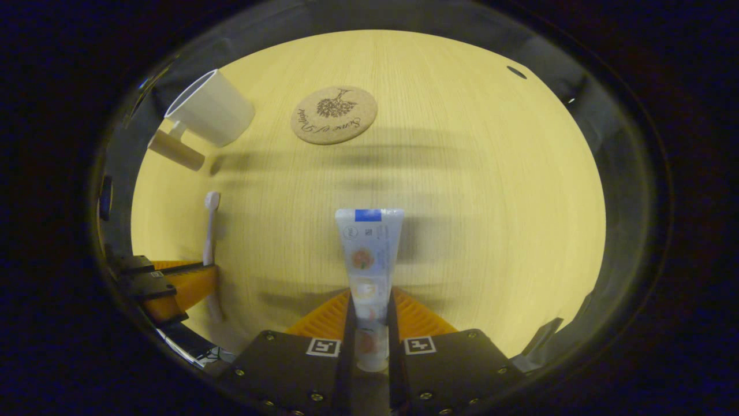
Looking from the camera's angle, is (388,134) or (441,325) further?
(388,134)

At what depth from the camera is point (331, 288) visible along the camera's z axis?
13.7cm

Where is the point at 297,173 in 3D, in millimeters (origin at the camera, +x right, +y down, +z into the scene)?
(-64, -39, 150)

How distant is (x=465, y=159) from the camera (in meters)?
0.147

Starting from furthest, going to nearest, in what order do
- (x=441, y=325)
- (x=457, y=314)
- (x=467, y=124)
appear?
1. (x=467, y=124)
2. (x=457, y=314)
3. (x=441, y=325)

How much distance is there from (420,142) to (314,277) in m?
0.159

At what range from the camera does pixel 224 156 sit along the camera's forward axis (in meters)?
0.157

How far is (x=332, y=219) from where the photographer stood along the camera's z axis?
14.4 cm

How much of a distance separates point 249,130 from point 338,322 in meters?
0.230

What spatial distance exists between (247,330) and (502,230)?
0.287 meters

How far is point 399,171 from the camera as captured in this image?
14.8cm

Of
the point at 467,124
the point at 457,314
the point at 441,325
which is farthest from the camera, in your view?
the point at 467,124

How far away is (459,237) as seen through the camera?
0.138m

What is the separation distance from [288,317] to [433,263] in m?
0.141

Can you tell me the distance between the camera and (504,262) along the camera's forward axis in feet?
0.438

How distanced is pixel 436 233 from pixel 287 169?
0.142 meters

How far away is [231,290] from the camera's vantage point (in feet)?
0.449

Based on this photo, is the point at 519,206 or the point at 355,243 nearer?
the point at 355,243

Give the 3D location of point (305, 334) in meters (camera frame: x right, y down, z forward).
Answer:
(-0.034, 0.072, 0.073)

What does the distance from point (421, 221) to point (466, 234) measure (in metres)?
0.042

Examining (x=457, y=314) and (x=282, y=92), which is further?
(x=282, y=92)

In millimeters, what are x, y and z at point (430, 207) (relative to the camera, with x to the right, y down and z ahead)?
(48, -6, 142)

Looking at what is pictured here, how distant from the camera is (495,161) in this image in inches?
5.72
